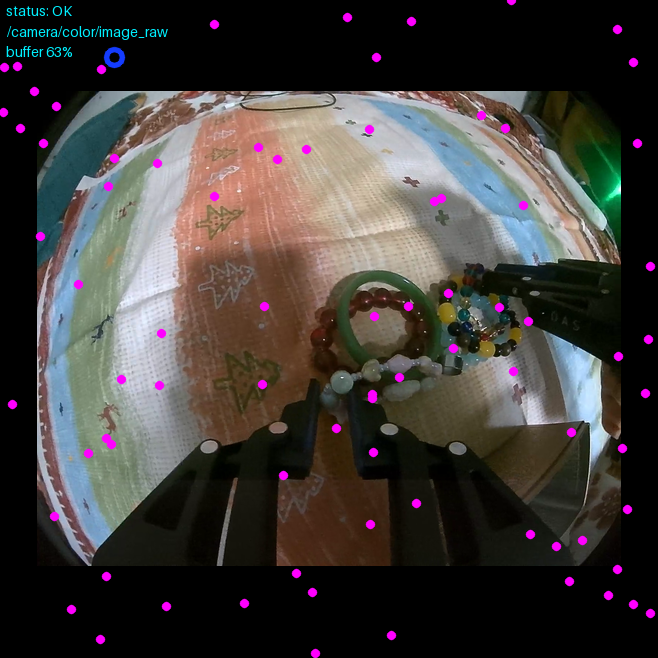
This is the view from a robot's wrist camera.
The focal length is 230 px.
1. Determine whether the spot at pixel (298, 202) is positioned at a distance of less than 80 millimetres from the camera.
no
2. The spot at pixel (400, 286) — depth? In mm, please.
147
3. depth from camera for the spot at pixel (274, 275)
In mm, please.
143
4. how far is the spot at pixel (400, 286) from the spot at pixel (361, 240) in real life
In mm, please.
46
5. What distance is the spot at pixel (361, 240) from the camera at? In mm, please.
157
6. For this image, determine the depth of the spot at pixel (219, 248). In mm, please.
144
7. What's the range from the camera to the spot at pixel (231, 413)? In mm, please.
113
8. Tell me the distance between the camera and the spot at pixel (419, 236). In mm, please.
163
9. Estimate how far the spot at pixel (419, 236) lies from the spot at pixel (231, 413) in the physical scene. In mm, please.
186
